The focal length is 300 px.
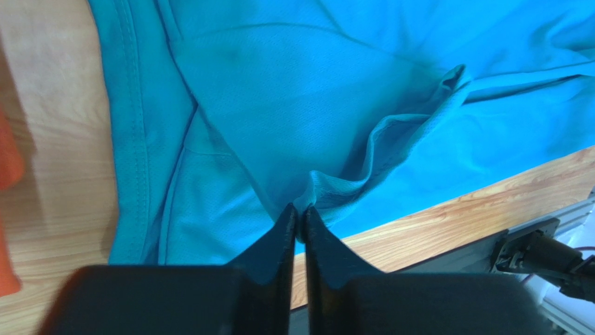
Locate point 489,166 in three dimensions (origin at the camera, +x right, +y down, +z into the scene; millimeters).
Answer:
(209, -4, 333)

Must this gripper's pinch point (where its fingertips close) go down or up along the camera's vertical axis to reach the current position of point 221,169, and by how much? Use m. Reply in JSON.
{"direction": "up", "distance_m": 0.019}

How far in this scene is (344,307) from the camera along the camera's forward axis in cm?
3.2

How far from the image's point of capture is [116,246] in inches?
6.05

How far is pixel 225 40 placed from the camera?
0.148 metres

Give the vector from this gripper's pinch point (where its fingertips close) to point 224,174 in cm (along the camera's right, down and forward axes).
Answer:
(-4.4, -1.6, 2.6)

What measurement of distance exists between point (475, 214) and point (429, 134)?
0.190 metres

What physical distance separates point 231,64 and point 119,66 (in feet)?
0.166

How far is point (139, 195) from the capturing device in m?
0.153

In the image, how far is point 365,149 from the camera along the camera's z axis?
224 mm

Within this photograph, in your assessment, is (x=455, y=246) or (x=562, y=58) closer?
(x=562, y=58)

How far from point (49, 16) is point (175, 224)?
0.350 feet

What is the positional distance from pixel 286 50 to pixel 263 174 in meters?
0.073

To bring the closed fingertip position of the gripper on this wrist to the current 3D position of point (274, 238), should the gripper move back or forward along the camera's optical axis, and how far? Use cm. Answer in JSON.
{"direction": "back", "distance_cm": 5.2}

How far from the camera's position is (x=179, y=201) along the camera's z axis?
165 millimetres

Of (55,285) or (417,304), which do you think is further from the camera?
(55,285)

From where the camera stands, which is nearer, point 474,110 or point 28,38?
point 28,38

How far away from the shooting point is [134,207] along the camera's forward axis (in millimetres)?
153

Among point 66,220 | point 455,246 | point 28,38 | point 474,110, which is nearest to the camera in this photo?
point 28,38

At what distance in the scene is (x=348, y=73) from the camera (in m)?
0.195

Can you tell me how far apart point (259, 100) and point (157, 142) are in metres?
0.058

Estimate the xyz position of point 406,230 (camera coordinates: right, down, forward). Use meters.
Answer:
(0.104, 0.060, 0.299)

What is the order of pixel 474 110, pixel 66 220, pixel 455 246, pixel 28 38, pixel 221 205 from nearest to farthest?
1. pixel 28 38
2. pixel 66 220
3. pixel 221 205
4. pixel 474 110
5. pixel 455 246

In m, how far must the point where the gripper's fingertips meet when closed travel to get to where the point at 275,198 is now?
0.046

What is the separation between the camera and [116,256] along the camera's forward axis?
15.4cm

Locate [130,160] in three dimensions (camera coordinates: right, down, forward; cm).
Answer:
(-8.3, -0.5, 14.5)

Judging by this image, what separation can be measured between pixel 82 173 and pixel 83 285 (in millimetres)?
131
